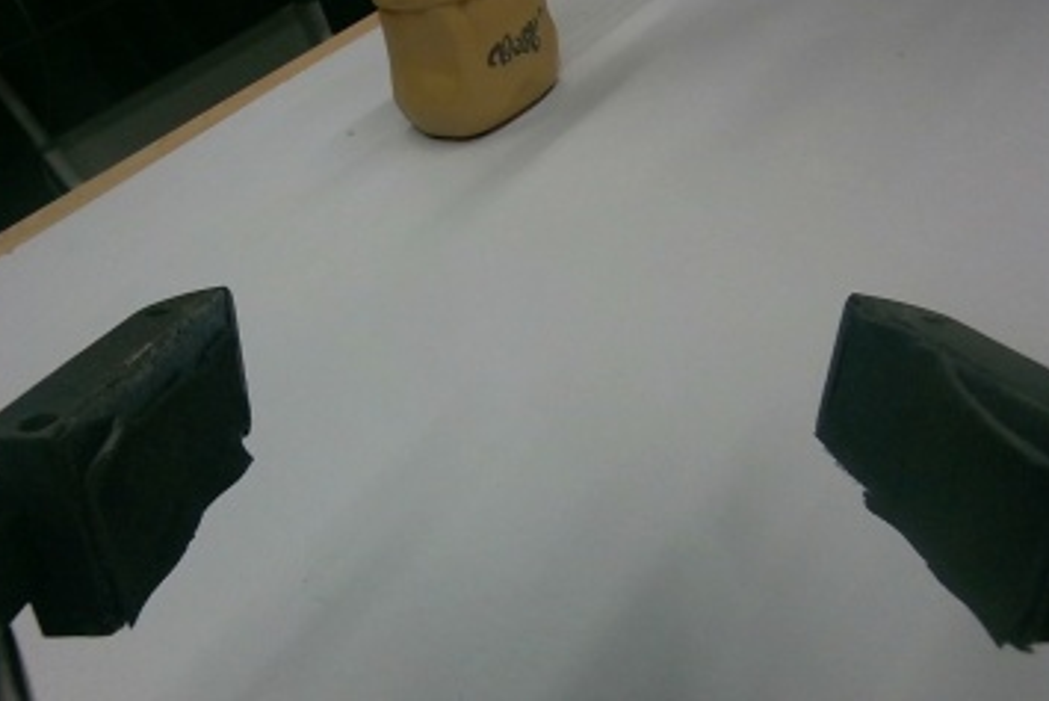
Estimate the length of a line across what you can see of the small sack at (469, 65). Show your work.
Real size ≈ 8.1 cm
Edge pixels: (391, 65), (559, 65)
Size in pixels = 559 - 391 = 168 px
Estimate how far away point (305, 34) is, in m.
1.74
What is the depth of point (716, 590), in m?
0.13
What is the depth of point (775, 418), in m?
0.16
